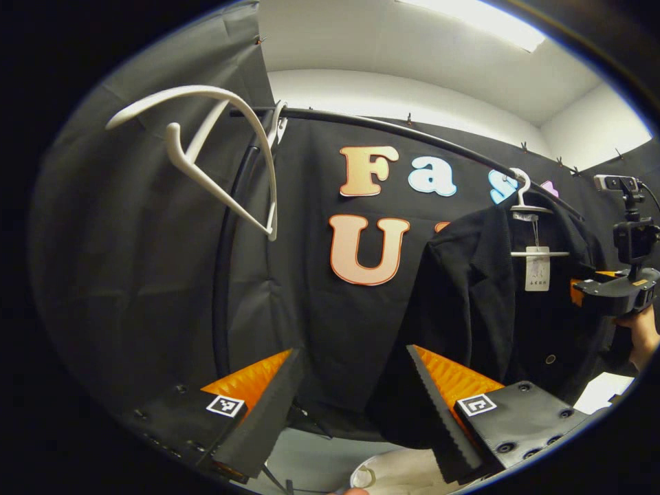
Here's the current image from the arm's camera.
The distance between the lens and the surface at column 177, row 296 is 20.2 inches.
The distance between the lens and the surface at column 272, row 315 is 35.5 inches.
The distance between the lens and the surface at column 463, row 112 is 44.2 inches.
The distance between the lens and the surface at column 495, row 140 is 33.2 inches.
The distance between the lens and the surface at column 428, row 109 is 44.5 inches.
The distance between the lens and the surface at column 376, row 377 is 32.8 inches.
